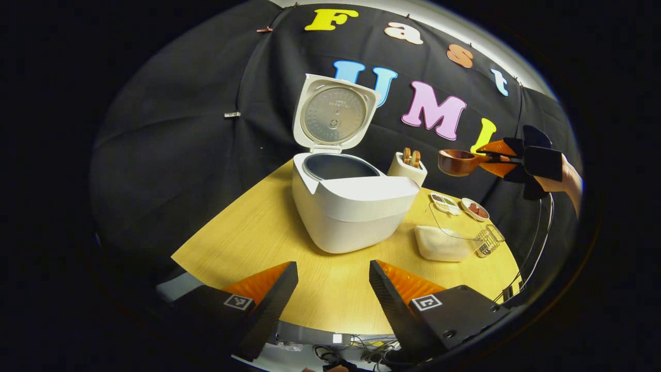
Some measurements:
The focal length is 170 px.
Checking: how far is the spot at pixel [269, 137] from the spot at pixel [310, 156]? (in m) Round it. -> Around 0.52 meters.
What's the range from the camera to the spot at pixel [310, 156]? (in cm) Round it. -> Approximately 43 centimeters.
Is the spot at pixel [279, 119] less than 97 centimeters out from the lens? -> Yes
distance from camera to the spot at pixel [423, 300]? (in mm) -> Depth: 64 millimeters.
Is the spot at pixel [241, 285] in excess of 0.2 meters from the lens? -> No
